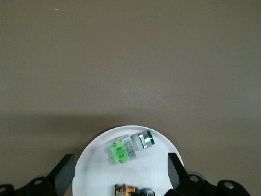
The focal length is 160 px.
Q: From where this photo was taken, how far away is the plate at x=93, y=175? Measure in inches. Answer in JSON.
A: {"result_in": 10.3}
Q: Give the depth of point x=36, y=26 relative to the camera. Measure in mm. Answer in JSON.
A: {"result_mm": 267}
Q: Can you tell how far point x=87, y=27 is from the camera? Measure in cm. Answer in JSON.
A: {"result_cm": 27.7}
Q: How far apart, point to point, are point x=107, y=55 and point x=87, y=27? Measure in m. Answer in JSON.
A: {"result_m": 0.060}
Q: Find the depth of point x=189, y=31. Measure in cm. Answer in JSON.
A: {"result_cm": 29.8}
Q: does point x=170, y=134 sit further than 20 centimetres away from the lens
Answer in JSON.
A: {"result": true}
